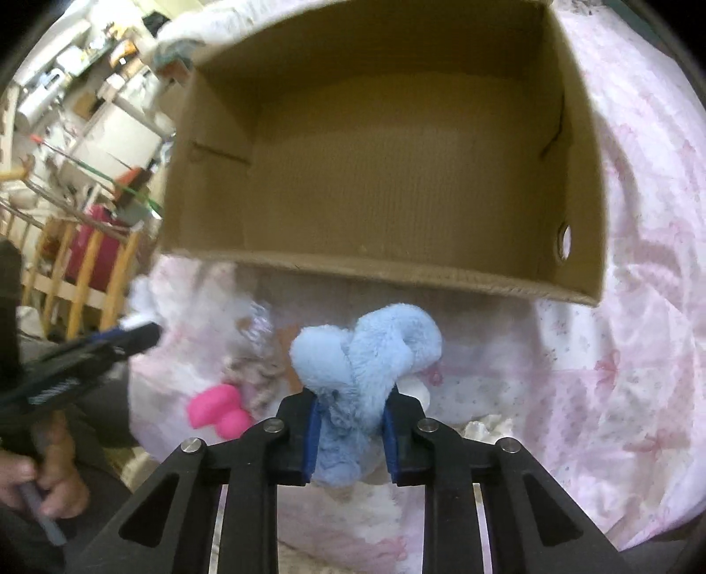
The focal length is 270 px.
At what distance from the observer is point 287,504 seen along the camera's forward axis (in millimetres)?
163

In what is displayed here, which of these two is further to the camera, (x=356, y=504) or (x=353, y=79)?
(x=353, y=79)

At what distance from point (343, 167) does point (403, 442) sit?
212 mm

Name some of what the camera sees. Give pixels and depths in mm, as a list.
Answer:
- fluffy blue plush (366, 353): 103 mm
- pink soft toy (216, 411): 174 mm

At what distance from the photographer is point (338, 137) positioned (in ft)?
0.689

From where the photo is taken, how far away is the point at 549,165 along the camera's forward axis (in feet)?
0.442

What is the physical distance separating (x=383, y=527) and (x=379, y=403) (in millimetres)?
124

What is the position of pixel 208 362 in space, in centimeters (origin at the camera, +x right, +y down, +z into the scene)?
(-13.8, 5.4, 23.3)

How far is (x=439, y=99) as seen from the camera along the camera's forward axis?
0.170 m

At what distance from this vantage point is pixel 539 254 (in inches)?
6.17

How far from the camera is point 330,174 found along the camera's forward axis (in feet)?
0.712

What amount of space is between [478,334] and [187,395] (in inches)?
10.12

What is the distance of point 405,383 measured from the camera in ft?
0.385

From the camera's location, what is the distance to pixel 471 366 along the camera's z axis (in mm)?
157

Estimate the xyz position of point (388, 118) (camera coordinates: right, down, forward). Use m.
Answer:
(0.032, -0.160, 0.190)

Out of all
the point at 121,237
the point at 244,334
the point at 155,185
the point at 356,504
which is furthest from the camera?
the point at 155,185

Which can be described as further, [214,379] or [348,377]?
[214,379]

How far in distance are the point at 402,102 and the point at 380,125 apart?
0.030m
